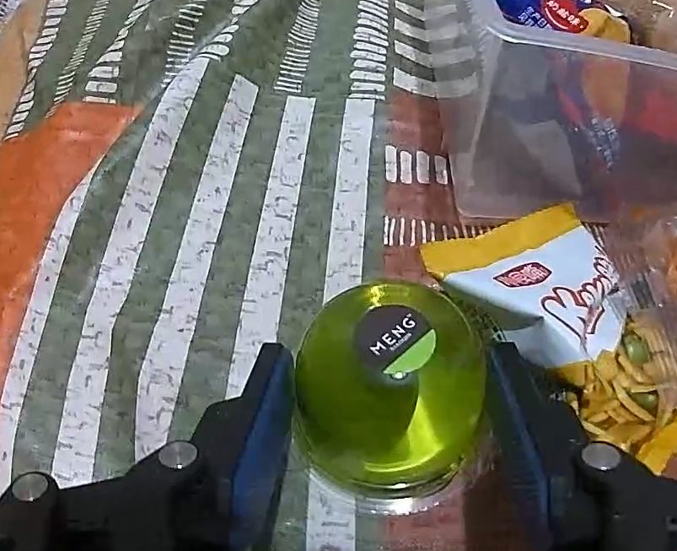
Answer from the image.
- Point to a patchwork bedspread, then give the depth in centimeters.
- <122, 204>, 16.0 centimetres
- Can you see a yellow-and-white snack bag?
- yes
